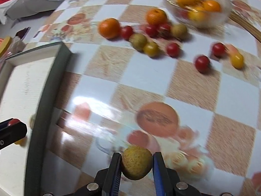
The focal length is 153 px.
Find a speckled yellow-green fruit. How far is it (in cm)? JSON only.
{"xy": [136, 165], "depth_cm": 10.5}
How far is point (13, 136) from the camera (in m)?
0.121
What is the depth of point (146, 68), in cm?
20.4
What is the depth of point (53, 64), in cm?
20.0
